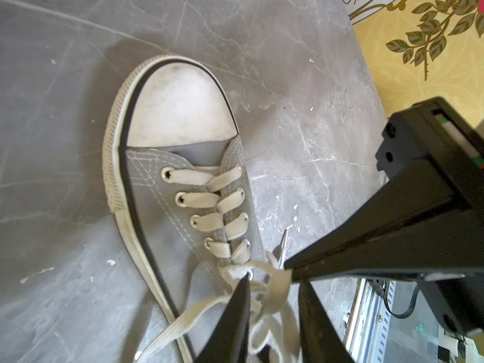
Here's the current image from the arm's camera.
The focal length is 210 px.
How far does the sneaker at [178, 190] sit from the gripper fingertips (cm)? 7.5 cm
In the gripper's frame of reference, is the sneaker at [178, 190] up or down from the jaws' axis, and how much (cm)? up 2.2 cm
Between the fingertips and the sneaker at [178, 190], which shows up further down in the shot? the fingertips
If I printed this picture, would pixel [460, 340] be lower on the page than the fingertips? yes
